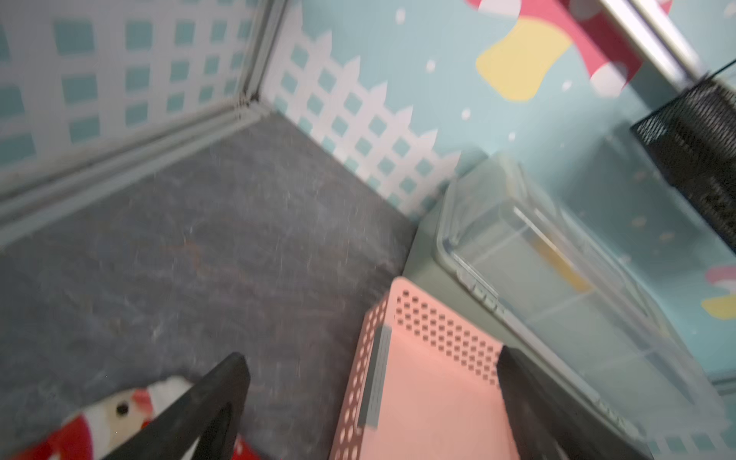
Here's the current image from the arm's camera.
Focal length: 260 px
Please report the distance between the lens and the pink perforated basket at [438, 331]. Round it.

The depth is 34 cm.

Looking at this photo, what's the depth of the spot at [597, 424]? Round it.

Roughly 6 cm from the viewpoint.

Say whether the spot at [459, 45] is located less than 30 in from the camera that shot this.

yes

